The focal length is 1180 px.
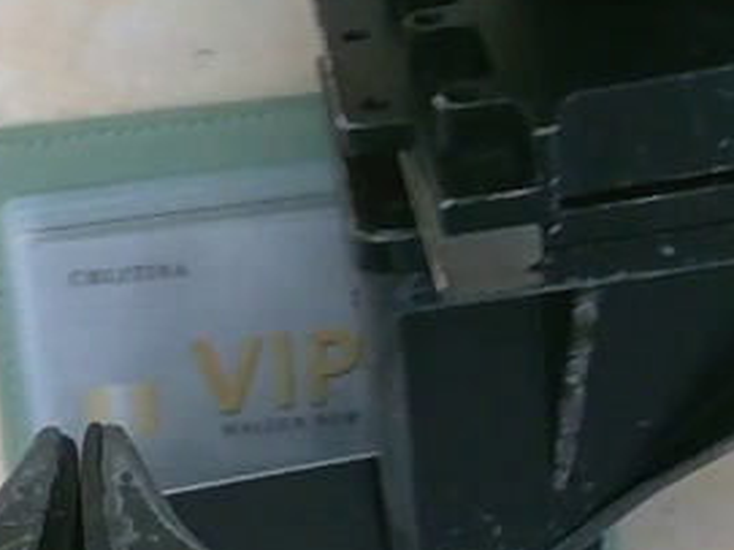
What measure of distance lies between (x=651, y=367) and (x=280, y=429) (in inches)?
2.67

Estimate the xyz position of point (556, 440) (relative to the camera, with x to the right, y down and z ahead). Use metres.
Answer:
(0.022, 0.020, 0.153)

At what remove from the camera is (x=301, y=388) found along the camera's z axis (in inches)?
7.70

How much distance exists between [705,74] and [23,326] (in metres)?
0.120

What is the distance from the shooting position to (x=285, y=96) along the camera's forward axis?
8.03 inches

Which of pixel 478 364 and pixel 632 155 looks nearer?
pixel 632 155

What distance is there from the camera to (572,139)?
0.366 feet

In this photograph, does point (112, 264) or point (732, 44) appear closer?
point (732, 44)

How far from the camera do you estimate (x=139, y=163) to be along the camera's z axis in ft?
0.638

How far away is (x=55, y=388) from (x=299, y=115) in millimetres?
62

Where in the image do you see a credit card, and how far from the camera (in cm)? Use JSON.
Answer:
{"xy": [209, 356], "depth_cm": 19.3}

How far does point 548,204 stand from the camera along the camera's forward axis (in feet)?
0.358

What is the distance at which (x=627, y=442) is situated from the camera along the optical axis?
6.15 inches

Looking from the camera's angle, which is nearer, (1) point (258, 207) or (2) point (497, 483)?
(2) point (497, 483)

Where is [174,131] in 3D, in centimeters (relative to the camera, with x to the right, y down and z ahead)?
(-3.3, -2.4, 19.7)

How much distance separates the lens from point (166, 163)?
7.68 inches

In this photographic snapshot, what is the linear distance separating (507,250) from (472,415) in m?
0.042

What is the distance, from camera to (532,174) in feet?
0.356
